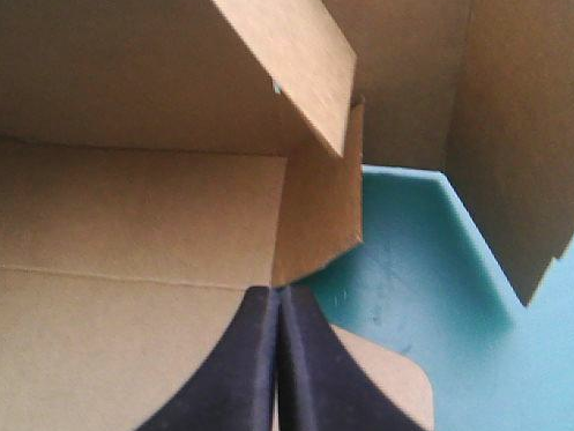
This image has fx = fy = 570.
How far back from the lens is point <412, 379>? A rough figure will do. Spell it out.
three hundred fourteen millimetres
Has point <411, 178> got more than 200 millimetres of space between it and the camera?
yes
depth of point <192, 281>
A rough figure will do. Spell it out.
three hundred fifty-one millimetres
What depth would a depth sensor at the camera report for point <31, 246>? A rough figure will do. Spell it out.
three hundred seventy-one millimetres
